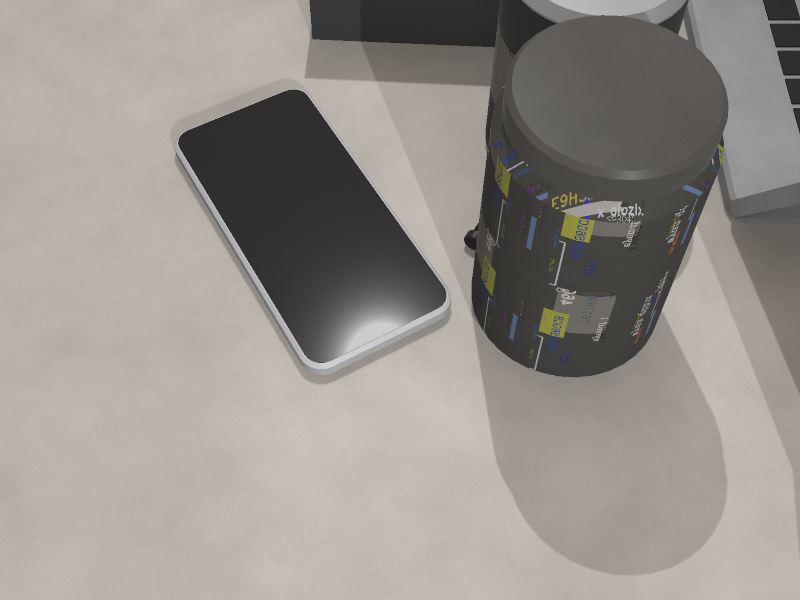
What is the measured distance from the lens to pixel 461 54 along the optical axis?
0.54m

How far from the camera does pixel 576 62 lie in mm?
358

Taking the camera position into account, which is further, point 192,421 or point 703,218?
point 703,218

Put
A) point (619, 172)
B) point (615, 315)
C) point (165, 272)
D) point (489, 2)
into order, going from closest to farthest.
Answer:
point (619, 172) → point (615, 315) → point (165, 272) → point (489, 2)

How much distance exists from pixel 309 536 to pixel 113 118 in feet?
0.77

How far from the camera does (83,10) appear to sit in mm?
556

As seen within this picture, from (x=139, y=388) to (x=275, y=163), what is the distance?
0.12 meters

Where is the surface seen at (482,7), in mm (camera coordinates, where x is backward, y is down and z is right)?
(-522, -143, 40)

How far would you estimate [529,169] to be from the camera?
0.35 metres

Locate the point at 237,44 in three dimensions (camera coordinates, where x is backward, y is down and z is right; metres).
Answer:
(-0.544, -0.130, -0.083)

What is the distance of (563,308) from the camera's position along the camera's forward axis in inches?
15.48

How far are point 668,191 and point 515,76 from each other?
63mm

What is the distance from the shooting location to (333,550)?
1.315 feet

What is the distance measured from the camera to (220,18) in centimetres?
55.4

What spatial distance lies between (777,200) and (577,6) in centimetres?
11.1

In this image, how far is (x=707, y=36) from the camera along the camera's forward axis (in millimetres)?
533

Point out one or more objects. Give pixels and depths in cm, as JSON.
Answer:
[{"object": "jar", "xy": [593, 190], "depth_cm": 34.0}]

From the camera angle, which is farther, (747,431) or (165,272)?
(165,272)
